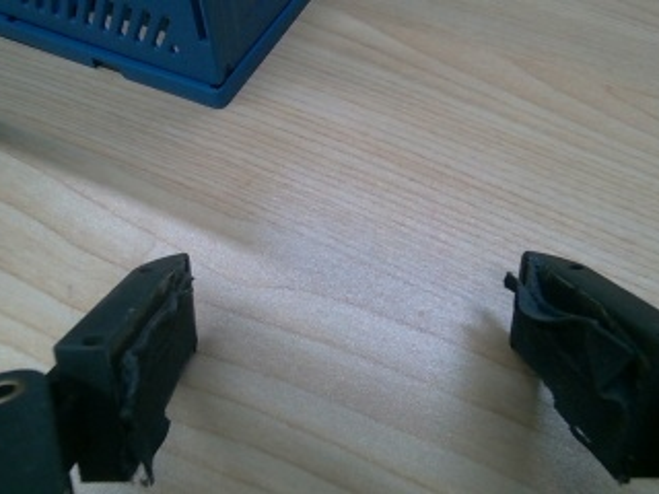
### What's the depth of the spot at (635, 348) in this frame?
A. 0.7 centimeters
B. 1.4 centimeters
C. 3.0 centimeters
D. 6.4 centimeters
D

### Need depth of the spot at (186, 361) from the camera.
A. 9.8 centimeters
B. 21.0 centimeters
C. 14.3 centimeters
A

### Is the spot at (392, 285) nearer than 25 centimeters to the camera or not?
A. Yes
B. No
A

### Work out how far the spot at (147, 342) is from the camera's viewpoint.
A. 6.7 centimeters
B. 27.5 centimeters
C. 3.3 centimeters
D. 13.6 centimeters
A

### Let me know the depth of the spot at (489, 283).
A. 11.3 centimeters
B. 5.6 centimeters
A

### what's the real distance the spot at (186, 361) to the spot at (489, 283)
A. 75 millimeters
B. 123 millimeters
A

